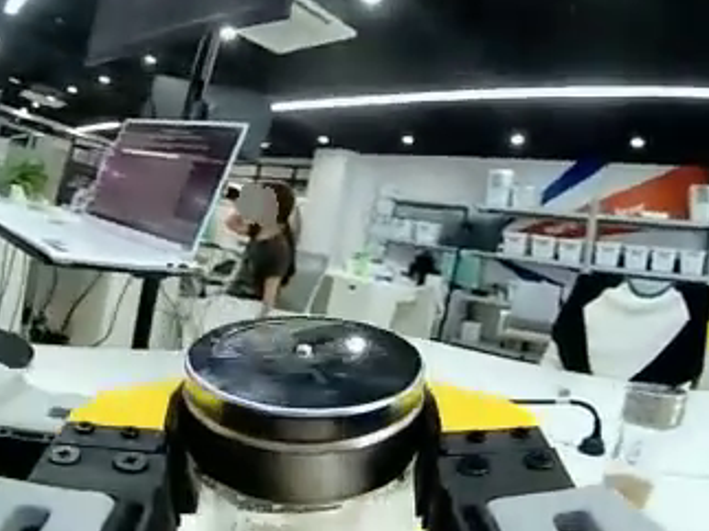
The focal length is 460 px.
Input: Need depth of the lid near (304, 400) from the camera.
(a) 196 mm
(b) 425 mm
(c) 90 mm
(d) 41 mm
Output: (c) 90 mm
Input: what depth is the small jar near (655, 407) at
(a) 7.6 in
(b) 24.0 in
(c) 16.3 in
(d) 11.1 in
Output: (d) 11.1 in
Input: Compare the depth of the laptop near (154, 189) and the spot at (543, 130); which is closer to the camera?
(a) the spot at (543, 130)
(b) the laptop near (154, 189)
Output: (b) the laptop near (154, 189)
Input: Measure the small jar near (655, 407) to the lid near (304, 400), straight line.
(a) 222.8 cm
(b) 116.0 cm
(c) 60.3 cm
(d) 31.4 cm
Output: (d) 31.4 cm
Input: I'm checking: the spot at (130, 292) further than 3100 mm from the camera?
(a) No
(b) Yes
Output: (a) No
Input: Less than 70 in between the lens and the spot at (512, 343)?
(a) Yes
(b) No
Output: (b) No
